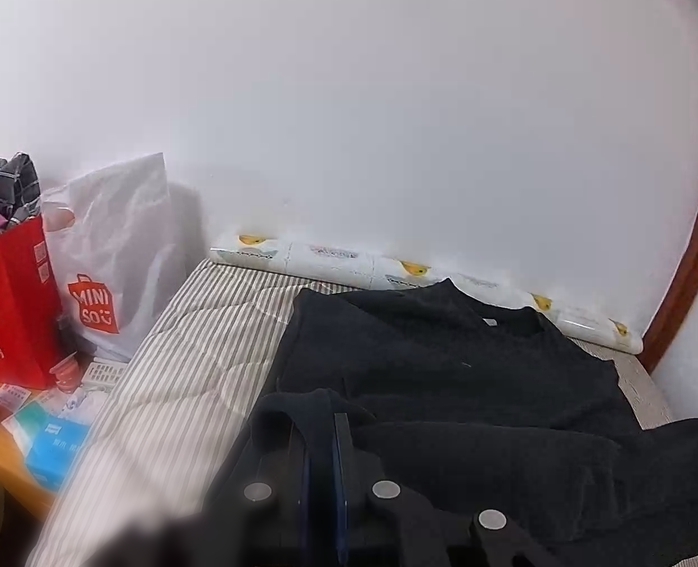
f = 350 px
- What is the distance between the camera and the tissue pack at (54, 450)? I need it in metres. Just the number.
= 0.258
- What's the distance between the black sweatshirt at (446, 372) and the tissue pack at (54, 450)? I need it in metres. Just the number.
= 0.465
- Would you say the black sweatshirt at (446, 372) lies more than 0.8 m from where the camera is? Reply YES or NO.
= NO
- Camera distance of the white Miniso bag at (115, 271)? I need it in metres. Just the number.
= 0.397
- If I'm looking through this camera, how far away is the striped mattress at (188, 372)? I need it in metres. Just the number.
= 0.300
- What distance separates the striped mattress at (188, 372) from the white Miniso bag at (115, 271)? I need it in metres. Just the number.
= 0.218
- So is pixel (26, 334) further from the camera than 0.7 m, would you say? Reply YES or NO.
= NO
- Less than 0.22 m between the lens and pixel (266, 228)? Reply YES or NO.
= NO
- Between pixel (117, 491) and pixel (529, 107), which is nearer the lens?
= pixel (117, 491)
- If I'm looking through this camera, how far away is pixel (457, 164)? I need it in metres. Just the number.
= 0.451
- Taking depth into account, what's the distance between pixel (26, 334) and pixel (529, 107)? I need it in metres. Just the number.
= 0.797
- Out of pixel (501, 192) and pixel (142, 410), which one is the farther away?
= pixel (501, 192)
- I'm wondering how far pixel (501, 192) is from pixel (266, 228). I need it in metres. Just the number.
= 0.355
